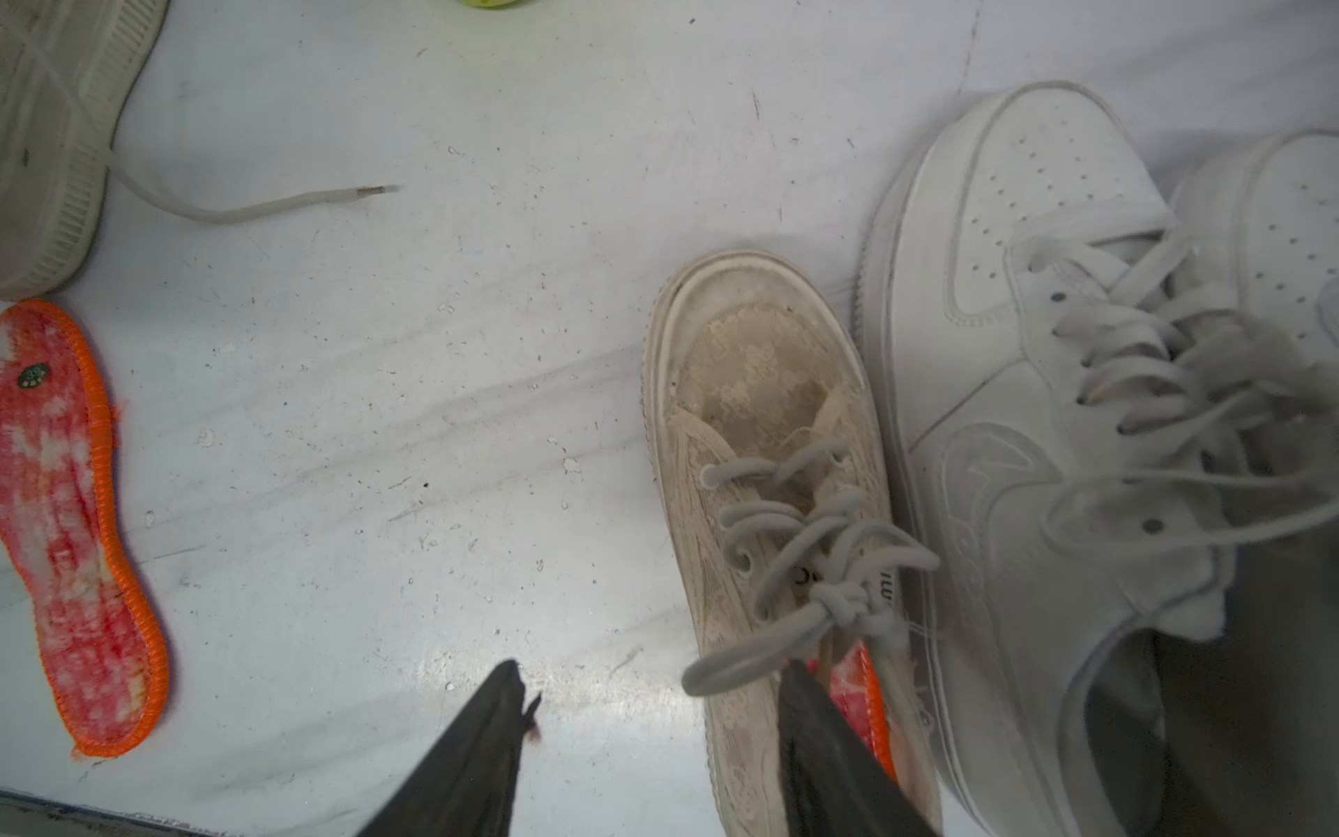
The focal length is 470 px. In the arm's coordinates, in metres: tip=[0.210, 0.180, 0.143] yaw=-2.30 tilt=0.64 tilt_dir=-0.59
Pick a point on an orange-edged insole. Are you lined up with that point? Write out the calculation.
Orange-edged insole: pixel (100, 635)
Where the gripper would land if it went straight down: (681, 582)
Error right in the image ≈ -0.293 m
Error up in the image ≈ -0.030 m
Image right, in the arm's axes = (cos(yaw), sin(yaw)) = (cos(-2.30), sin(-2.30)) = (-0.666, -0.746)
Image up, in the arm's axes = (-sin(yaw), cos(yaw)) = (0.746, -0.666)
Move = error right * image right + error up * image up = -0.293 * (-0.666, -0.746) + (-0.030) * (0.746, -0.666) = (0.173, 0.239) m
Target = tip + move = (0.210, 0.180) + (0.173, 0.239) = (0.383, 0.419) m
Distance to move = sqrt(0.173^2 + 0.239^2) = 0.295 m
Lined up (within 0.02 m)? 0.295 >= 0.02, so no
